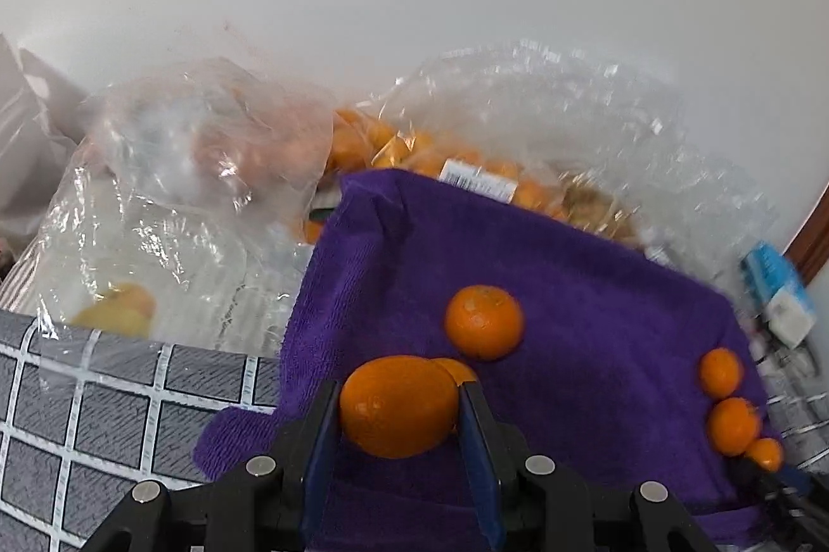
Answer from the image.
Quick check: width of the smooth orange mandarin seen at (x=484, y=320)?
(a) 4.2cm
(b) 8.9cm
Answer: a
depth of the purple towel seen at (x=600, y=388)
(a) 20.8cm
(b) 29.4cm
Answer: a
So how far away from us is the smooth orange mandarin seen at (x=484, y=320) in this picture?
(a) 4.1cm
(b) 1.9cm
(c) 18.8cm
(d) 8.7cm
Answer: c
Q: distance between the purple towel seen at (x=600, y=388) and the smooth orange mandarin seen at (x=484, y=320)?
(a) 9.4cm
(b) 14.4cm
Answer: a
